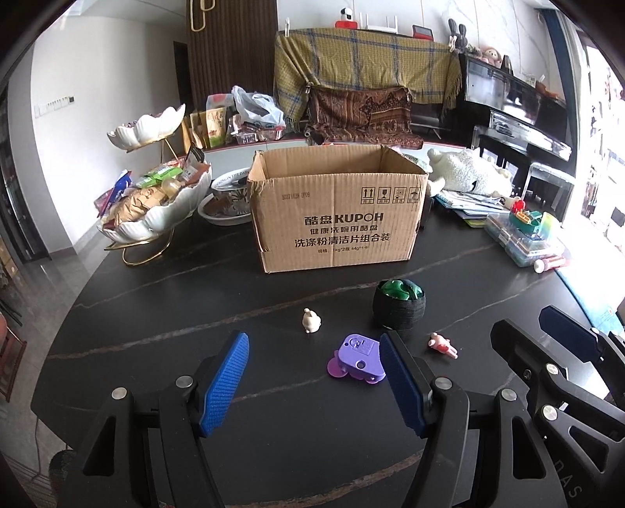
nearer the camera, pixel (124, 158) or pixel (330, 121): pixel (330, 121)
estimated depth of pixel (456, 388): 0.2 feet
camera range to pixel (360, 219): 1.0 feet
pixel (320, 107) camera range: 4.2 feet
depth reading for pixel (174, 94): 7.9 feet
pixel (361, 276) distance from viewpoint: 1.2 feet
3D distance between pixel (456, 388) and pixel (124, 158): 9.9 feet
